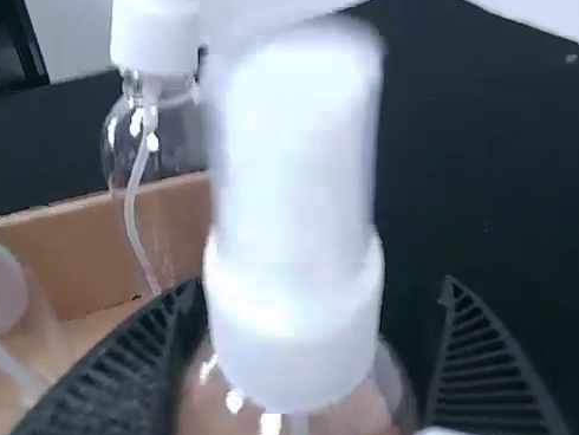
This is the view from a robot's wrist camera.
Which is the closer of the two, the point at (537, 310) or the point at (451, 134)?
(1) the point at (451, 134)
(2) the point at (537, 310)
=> (2) the point at (537, 310)
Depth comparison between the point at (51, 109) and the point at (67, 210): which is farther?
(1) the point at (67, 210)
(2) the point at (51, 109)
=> (2) the point at (51, 109)
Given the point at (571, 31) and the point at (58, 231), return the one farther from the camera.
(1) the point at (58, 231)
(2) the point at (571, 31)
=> (2) the point at (571, 31)
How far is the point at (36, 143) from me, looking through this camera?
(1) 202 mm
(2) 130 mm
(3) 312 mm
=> (3) 312 mm
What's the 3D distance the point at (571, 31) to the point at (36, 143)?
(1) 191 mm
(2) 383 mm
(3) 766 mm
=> (2) 383 mm
